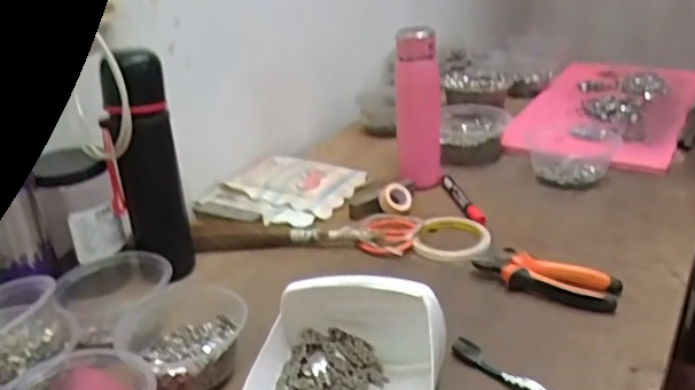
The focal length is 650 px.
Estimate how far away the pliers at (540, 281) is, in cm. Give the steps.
Opposite edges: (471, 260), (617, 297)
Actual size across the view ≈ 16.1 cm
Size in pixels = √((617 − 471)² + (297 − 260)²) = 151 px
Depth = focal length × actual size ÷ size in pixels = 650 × 16.1 ÷ 151 = 69.3 cm
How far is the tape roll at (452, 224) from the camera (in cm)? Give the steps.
Opposite edges: (412, 240), (491, 240)
Actual size across the view ≈ 9.7 cm
Size in pixels = 491 − 412 = 79 px
Depth = focal length × actual size ÷ size in pixels = 650 × 9.7 ÷ 79 = 79.8 cm
